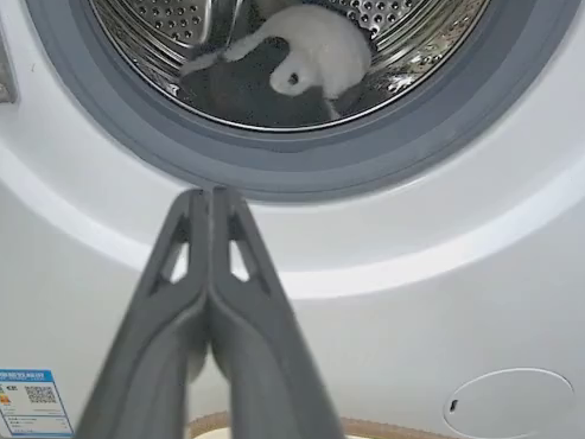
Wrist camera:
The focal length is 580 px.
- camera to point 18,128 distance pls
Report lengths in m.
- around 0.391 metres
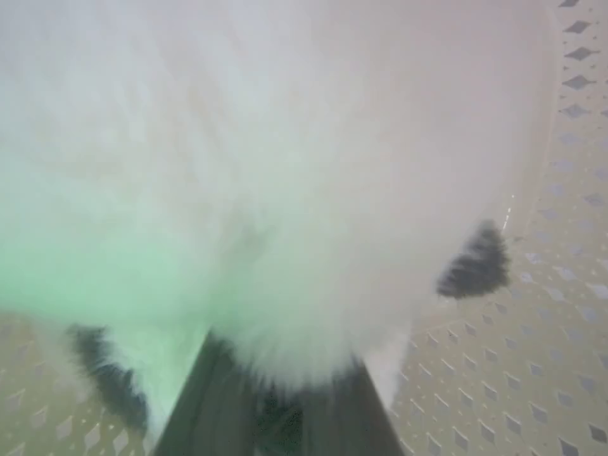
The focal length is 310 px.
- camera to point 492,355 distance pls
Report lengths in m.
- around 0.157 metres
